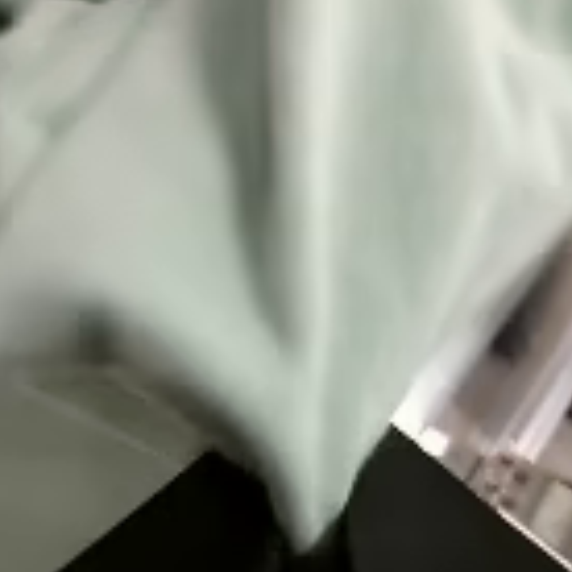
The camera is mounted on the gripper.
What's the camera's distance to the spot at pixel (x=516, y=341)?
Roughly 0.631 m.
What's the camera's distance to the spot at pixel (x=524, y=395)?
Roughly 0.629 m.
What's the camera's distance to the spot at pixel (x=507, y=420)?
Roughly 0.621 m.
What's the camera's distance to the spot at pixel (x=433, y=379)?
Roughly 0.583 m.
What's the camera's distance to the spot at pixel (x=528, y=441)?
Roughly 0.607 m.
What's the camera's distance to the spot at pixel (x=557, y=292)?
Roughly 0.653 m.
